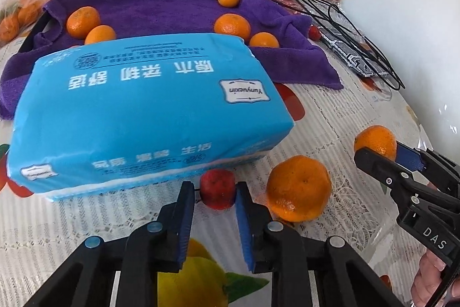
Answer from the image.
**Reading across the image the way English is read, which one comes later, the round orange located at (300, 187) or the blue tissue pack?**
the round orange

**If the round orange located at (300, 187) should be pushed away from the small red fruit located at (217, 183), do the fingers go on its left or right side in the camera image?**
left

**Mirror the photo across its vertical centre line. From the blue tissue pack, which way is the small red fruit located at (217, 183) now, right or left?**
left

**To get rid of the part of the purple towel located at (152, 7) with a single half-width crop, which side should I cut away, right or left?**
left

